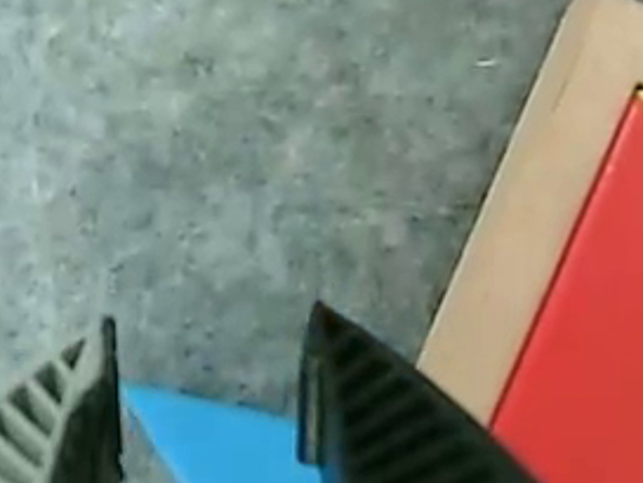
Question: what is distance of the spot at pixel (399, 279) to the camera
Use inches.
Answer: 6.1 in

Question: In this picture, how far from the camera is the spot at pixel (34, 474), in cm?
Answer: 9.9 cm

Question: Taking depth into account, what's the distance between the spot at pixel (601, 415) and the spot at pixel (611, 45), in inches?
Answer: 2.0 in

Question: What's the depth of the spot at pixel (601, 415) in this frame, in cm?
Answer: 15.1 cm

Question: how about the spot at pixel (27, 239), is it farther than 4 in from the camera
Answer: yes

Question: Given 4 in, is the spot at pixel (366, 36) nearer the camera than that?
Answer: no

